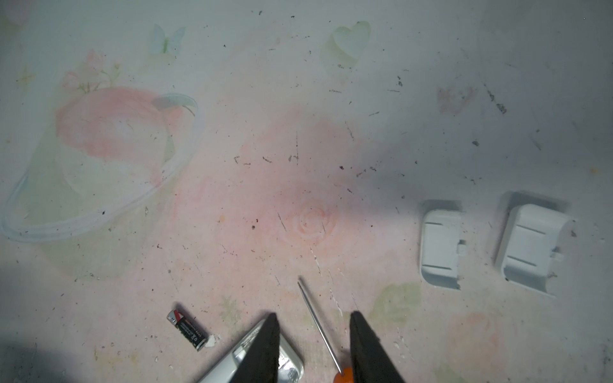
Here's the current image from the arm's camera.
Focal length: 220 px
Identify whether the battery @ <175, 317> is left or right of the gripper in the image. left
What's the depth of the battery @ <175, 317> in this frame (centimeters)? 19.9
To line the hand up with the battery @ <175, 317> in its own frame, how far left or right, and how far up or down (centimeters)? left: 12.4, down: 9.2
